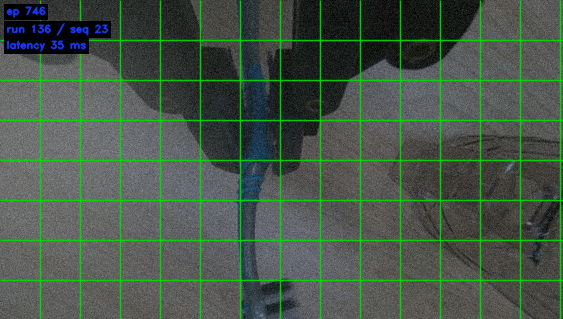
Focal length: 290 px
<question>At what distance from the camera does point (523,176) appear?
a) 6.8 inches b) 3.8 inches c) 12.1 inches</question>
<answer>b) 3.8 inches</answer>
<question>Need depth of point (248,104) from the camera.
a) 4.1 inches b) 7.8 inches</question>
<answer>a) 4.1 inches</answer>
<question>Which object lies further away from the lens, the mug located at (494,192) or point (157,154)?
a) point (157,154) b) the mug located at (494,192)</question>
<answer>a) point (157,154)</answer>
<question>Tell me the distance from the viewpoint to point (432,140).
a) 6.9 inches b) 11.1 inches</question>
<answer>a) 6.9 inches</answer>
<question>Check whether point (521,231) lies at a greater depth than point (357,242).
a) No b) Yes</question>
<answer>a) No</answer>
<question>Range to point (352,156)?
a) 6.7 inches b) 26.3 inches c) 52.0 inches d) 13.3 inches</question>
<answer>a) 6.7 inches</answer>
